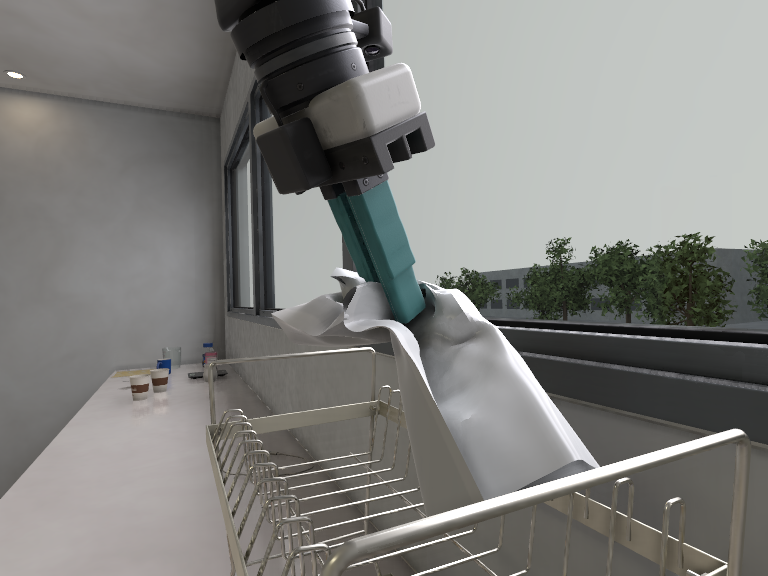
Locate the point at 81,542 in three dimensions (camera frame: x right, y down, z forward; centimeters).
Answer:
(-57.5, 48.4, 82.7)

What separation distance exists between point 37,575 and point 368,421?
0.607m

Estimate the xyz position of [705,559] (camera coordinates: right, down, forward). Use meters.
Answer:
(0.167, 0.141, 0.225)

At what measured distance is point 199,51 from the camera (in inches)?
96.85

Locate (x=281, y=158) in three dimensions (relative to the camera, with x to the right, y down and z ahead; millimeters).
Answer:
(-57, -72, 242)

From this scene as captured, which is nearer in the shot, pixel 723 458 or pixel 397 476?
pixel 723 458

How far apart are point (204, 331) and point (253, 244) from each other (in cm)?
150.5

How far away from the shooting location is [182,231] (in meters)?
3.217

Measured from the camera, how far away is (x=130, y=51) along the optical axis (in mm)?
2439

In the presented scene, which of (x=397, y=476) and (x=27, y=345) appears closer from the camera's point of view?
(x=397, y=476)

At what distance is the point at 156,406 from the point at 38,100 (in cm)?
237.4

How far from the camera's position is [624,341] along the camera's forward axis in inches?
15.25

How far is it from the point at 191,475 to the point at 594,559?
103.6 centimetres

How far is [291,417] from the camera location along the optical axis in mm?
532

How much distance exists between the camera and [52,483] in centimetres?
110.9

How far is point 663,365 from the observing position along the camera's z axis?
0.357 metres

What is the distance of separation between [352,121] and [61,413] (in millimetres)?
3504

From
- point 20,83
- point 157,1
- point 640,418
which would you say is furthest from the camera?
point 20,83

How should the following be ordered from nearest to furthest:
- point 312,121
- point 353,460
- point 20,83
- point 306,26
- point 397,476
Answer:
point 306,26, point 312,121, point 397,476, point 353,460, point 20,83

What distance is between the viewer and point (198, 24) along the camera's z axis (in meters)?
2.221

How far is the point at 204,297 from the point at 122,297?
1.740ft

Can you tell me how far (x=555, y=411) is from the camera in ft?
0.810

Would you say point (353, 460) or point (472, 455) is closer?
point (472, 455)
